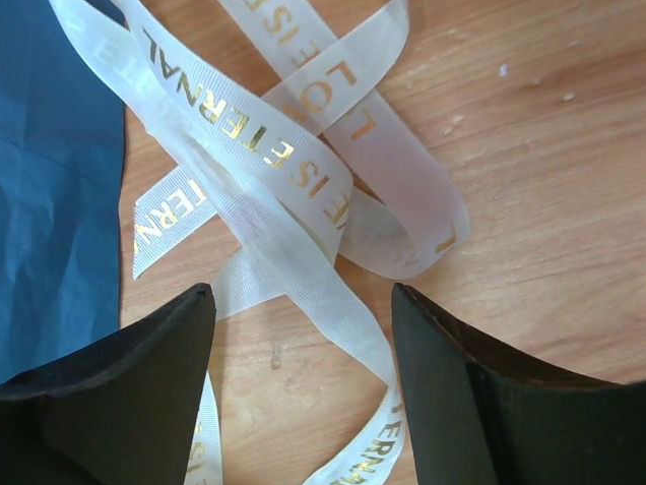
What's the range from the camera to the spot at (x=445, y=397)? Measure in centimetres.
8.9
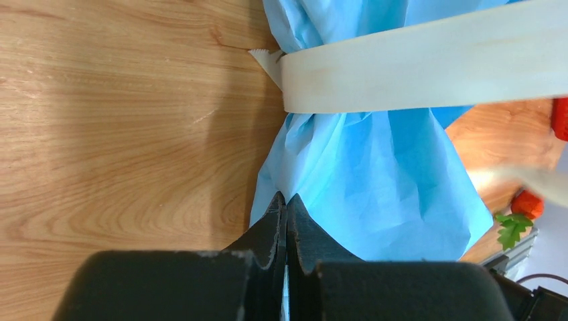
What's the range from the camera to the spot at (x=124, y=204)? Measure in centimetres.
13.4
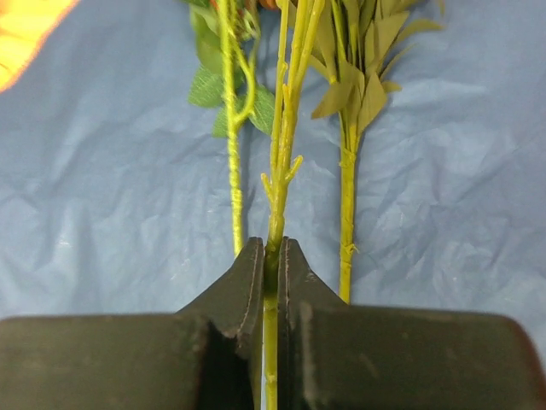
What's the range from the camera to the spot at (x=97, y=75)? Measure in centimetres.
25.9
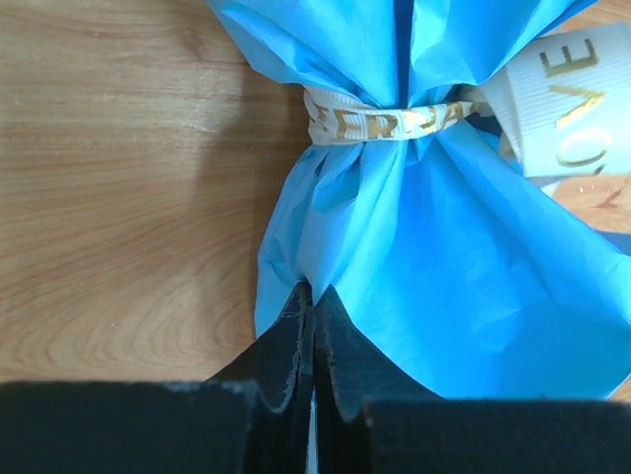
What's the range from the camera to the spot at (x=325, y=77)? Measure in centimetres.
12.2
